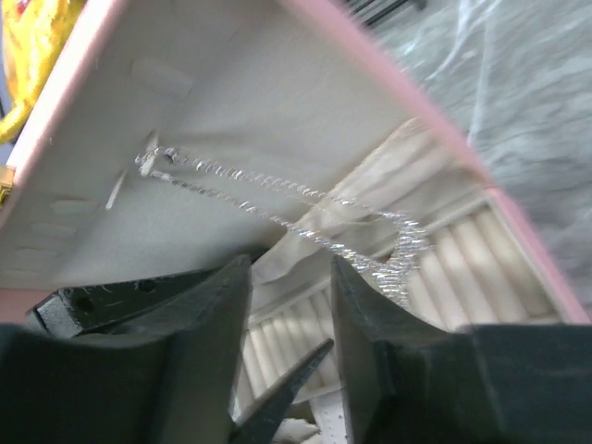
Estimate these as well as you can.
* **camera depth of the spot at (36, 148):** 10.8 cm
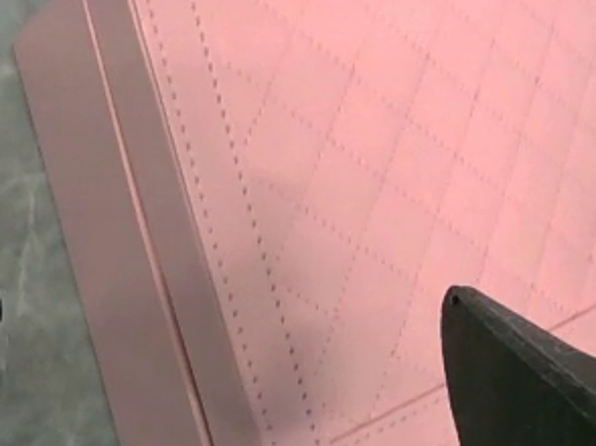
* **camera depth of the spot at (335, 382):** 22.8 cm
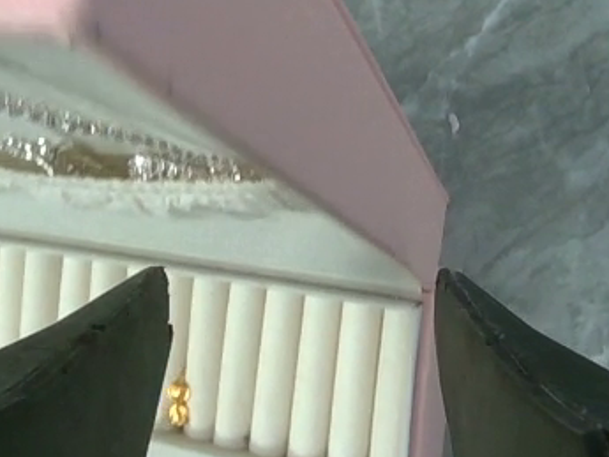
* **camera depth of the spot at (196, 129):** 6.5 cm
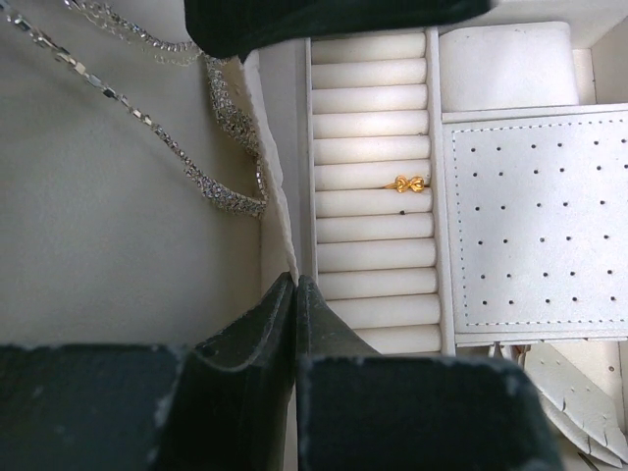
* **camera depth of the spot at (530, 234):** 18.0 cm
